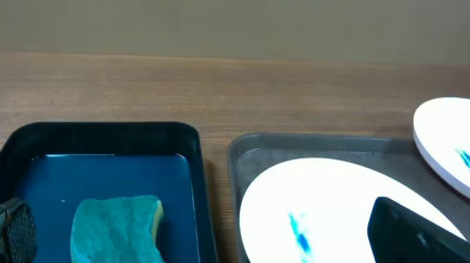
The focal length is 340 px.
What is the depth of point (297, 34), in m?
0.61
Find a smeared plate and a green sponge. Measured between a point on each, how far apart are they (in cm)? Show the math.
Smeared plate: pixel (308, 200), depth ≈ 32.5 cm
Green sponge: pixel (116, 257), depth ≈ 23.0 cm
Offset in the image plane ≈ 16.2 cm
Depth offset = 32.5 − 23.0 = 9.5 cm
Distance = √(offset in the image plane² + depth offset²) = √(16.2² + 9.5²) = 18.8 cm
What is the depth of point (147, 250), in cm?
23.7
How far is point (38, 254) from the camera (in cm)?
26.1
